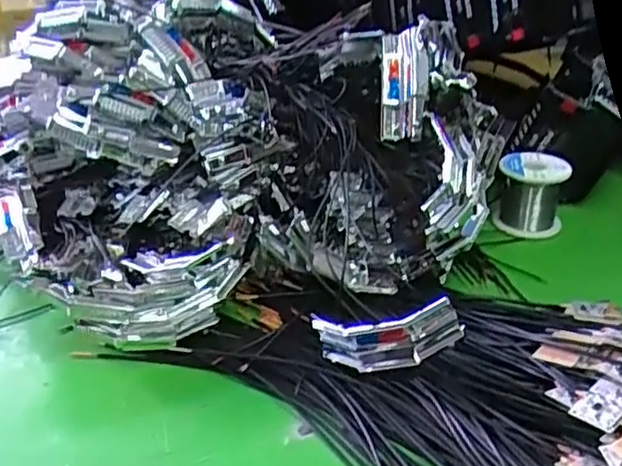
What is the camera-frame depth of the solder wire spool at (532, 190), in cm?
63.2
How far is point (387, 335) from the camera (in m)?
0.423
